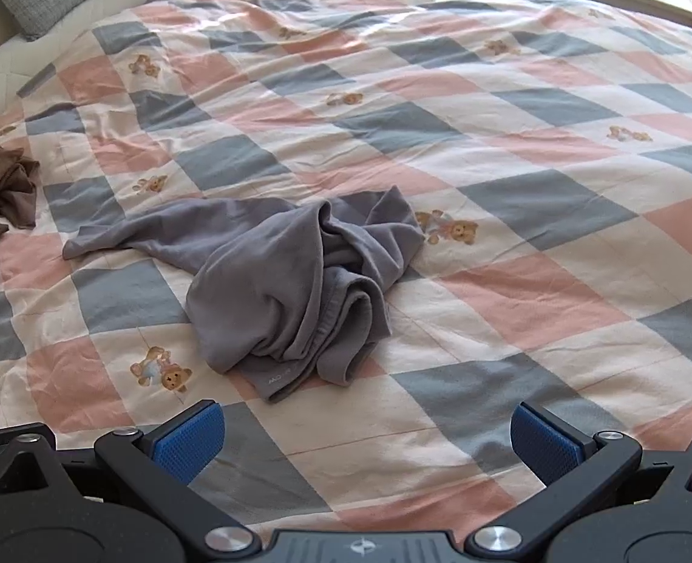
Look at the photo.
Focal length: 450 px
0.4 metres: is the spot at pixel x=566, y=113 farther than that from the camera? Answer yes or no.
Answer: Yes
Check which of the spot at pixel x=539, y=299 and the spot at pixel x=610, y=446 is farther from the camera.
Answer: The spot at pixel x=539, y=299
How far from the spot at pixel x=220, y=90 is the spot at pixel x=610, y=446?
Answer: 0.950 metres
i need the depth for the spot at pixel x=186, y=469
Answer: 0.108 metres
